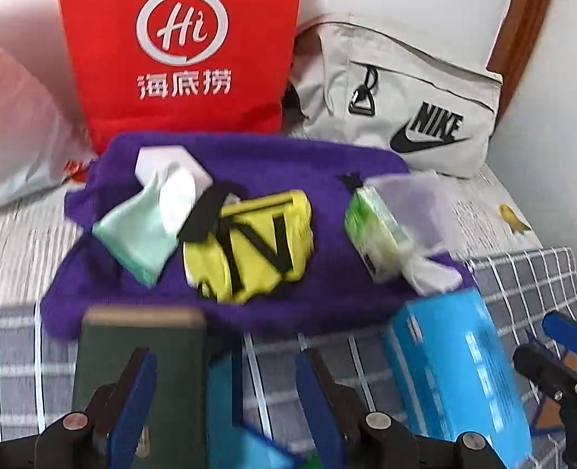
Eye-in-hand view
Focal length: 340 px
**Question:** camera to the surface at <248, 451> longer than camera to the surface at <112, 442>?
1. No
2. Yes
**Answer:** 2

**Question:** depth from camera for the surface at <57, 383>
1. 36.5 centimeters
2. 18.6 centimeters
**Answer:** 2

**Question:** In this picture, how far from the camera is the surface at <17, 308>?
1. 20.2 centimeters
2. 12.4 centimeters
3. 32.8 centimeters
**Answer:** 1

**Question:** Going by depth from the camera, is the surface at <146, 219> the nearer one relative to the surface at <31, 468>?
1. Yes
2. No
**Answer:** 2

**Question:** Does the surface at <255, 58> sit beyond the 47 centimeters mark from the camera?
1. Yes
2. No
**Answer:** 2

